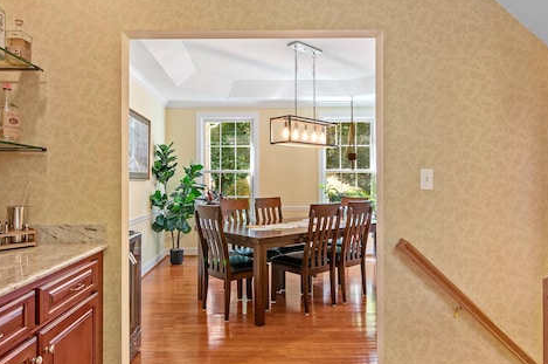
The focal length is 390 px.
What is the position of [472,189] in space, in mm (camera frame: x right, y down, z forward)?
(1105, 44, 2271)

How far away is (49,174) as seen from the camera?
2082mm

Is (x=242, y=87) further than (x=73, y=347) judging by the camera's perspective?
Yes

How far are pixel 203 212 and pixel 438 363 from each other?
85.3 inches

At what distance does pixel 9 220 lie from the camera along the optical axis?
6.42ft

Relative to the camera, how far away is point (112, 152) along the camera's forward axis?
212 cm

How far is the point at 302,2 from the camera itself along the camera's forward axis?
7.28 ft

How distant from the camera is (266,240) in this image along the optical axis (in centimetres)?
335

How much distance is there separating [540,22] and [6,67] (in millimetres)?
2836

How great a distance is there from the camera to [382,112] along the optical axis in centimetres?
226

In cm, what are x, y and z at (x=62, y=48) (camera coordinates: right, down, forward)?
(-115, -72, 210)

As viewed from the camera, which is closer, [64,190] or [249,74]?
[64,190]

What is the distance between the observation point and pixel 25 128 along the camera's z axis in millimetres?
2077

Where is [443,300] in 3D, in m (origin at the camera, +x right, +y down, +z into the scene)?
(0.95, 0.67, 2.23)

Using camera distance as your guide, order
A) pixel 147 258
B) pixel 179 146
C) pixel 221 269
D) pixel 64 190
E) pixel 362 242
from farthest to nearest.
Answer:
pixel 179 146
pixel 147 258
pixel 362 242
pixel 221 269
pixel 64 190

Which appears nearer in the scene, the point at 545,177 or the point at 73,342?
the point at 73,342

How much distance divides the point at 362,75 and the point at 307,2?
3721 mm

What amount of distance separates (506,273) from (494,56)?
1207 millimetres

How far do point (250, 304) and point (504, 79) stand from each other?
2833 mm

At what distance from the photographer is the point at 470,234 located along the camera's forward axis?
226 centimetres

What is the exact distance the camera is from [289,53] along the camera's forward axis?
467 centimetres

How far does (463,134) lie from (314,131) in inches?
96.8

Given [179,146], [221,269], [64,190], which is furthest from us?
[179,146]
